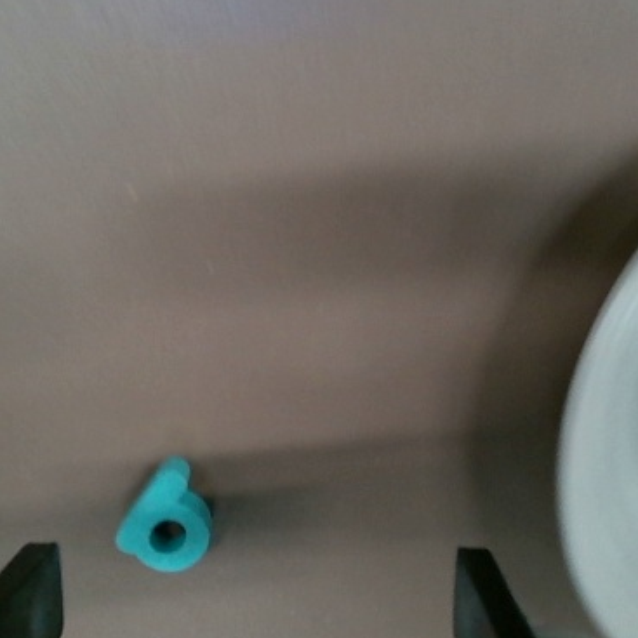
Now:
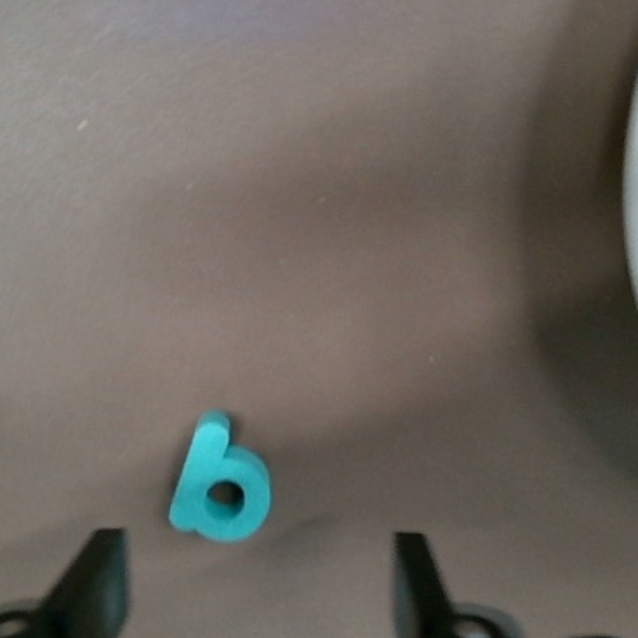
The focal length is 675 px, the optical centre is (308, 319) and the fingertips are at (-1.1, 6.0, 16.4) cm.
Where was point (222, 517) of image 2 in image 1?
[161, 549]
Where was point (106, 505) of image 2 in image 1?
[65, 507]
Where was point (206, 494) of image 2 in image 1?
[152, 527]
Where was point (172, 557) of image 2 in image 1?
[111, 572]
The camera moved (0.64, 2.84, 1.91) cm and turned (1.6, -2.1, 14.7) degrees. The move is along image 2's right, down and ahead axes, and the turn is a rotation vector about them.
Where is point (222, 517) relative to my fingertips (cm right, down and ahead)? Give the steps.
Match in image 1: (161, 549)
Lens distortion: small
With the camera's turn undone = (161, 549) rotated by (-1.6, 2.1, -14.7) degrees = (251, 596)
Parallax in y = 596 − 517 = 79 px
Pixels from centre = 596 − 319 = 277 px
Depth = (focal length × move down − pixels from centre × move ahead) ÷ parallax = (675 × 2.84 − 277 × 1.91) ÷ 79 = (1917 − 529.07) ÷ 79 = 1387.93 ÷ 79 = 17.6 cm
Right of the camera = (x − centre x) × depth ÷ focal length = (222 − 308) × 17.6 ÷ 675 = -2.2 cm
Down from the camera = (y − centre y) × depth ÷ focal length = (517 − 319) × 17.6 ÷ 675 = 5.2 cm
Offset = (right, down, depth) − fingertips = (-2.2, 5.2, 17.6) − (-1.1, 6.0, 16.4) = (-1.1, -0.8, 1.2) cm
Is that point where the fingertips would close? maybe
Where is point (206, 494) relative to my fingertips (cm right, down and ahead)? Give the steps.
Match in image 1: (152, 527)
Lens distortion: small
With the camera's turn undone = (152, 527) rotated by (-1.6, 2.1, -14.7) degrees = (236, 576)
Parallax in y = 576 − 494 = 82 px
Pixels from centre = 576 − 319 = 257 px
Depth = (focal length × move down − pixels from centre × move ahead) ÷ parallax = (675 × 2.84 − 257 × 1.91) ÷ 82 = (1917 − 490.87) ÷ 82 = 1426.13 ÷ 82 = 17.4 cm
Right of the camera = (x − centre x) × depth ÷ focal length = (206 − 308) × 17.4 ÷ 675 = -2.6 cm
Down from the camera = (y − centre y) × depth ÷ focal length = (494 − 319) × 17.4 ÷ 675 = 4.5 cm
Offset = (right, down, depth) − fingertips = (-2.6, 4.5, 17.4) − (-1.1, 6.0, 16.4) = (-1.5, -1.5, 1.0) cm
Is that point where the fingertips would close? maybe
